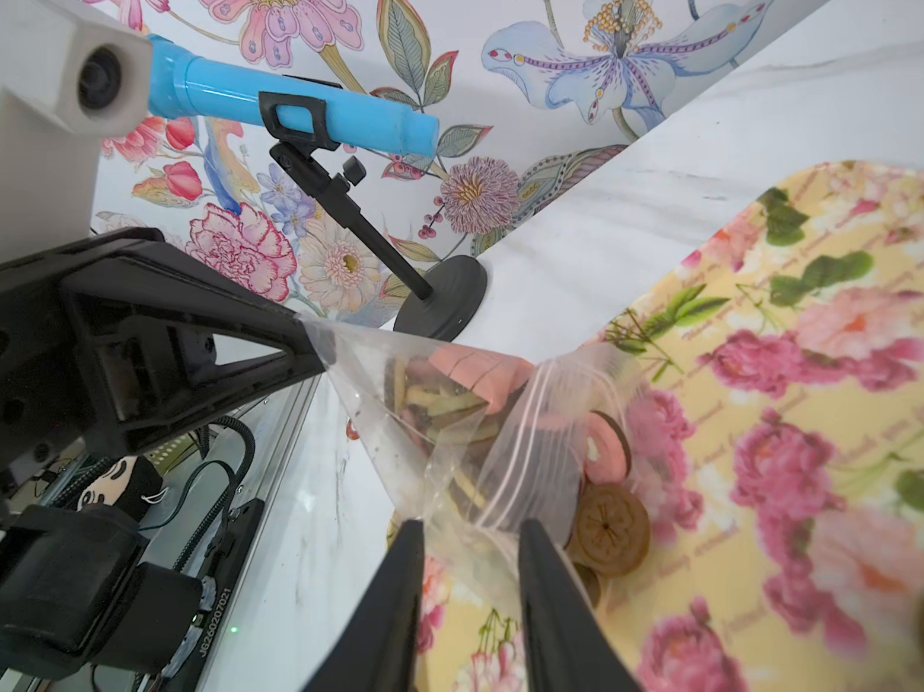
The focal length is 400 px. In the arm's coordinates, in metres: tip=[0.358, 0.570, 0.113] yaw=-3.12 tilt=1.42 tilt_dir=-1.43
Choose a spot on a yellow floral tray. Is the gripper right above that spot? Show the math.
Yellow floral tray: at (841, 345)
Where the gripper would land: (625, 652)
Gap right in the picture ~ 0.111 m
Gap up in the picture ~ 0.070 m
Picture right, in the arm's axes = (cos(yaw), sin(yaw)) = (cos(-3.12), sin(-3.12)) = (-1.000, -0.022)
Picture up, in the arm's axes = (-sin(yaw), cos(yaw)) = (0.022, -1.000)
Move = gap right * picture right + gap up * picture up = 0.111 * (-1.000, -0.022) + 0.070 * (0.022, -1.000) = (-0.109, -0.072) m
Target = tip + move = (0.358, 0.570) + (-0.109, -0.072) = (0.249, 0.498) m
Length of the move = sqrt((-0.109)**2 + (-0.072)**2) = 0.131 m
Lined up (within 0.02 m)? 0.131 >= 0.02, so no
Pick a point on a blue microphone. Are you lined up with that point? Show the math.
Blue microphone: at (196, 86)
Where the gripper would land: (625, 652)
Gap right in the picture ~ -0.117 m
Gap up in the picture ~ 0.256 m
Picture right, in the arm's axes = (cos(yaw), sin(yaw)) = (cos(-3.12), sin(-3.12)) = (-1.000, -0.022)
Picture up, in the arm's axes = (-sin(yaw), cos(yaw)) = (0.022, -1.000)
Move = gap right * picture right + gap up * picture up = -0.117 * (-1.000, -0.022) + 0.256 * (0.022, -1.000) = (0.123, -0.253) m
Target = tip + move = (0.358, 0.570) + (0.123, -0.253) = (0.481, 0.317) m
Length of the move = sqrt(0.123**2 + (-0.253)**2) = 0.281 m
Lined up (within 0.02 m)? 0.281 >= 0.02, so no
